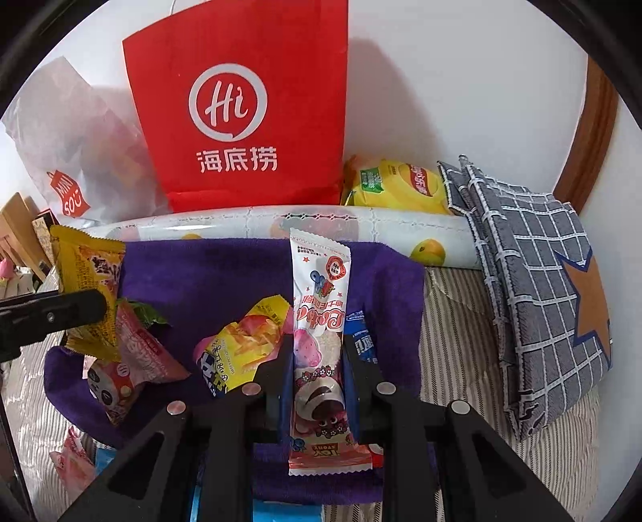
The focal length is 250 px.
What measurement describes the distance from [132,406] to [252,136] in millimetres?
275

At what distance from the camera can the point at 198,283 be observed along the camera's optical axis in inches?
9.29

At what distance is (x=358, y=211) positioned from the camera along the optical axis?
23.8 centimetres

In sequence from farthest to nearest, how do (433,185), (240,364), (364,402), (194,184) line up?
(433,185) > (194,184) > (240,364) > (364,402)

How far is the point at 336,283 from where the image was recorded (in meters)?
0.120

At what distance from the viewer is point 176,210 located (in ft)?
0.942

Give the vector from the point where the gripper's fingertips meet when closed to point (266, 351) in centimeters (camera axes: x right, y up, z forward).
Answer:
(-3.0, -0.5, 0.7)

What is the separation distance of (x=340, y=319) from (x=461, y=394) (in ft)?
0.498

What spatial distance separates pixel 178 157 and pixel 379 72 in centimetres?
27.6

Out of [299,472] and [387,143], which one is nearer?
[299,472]

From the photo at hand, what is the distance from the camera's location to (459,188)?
0.263m

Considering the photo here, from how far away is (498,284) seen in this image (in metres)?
0.195

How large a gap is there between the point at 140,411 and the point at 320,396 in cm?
17.4

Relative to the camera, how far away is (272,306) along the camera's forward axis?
0.184 metres

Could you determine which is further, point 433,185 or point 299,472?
point 433,185

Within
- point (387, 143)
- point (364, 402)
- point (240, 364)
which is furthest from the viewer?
point (387, 143)

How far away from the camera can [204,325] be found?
0.208 metres

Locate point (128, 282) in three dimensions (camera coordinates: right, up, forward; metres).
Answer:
(-0.225, -0.004, 0.235)

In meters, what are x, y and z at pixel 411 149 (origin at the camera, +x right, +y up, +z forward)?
(0.145, 0.197, 0.317)

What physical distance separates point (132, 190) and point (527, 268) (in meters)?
0.502

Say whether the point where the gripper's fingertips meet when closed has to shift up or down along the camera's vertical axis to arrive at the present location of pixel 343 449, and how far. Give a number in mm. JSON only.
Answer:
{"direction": "down", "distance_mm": 40}

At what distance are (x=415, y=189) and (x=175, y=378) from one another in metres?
0.330

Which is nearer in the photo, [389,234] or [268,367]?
[268,367]

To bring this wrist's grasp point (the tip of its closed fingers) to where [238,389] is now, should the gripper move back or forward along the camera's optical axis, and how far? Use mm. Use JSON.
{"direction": "back", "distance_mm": 52}

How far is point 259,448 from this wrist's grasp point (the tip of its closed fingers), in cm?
9.6

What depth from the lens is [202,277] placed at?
0.239m

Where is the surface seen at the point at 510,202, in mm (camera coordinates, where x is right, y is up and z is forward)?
(256, 101, 240)
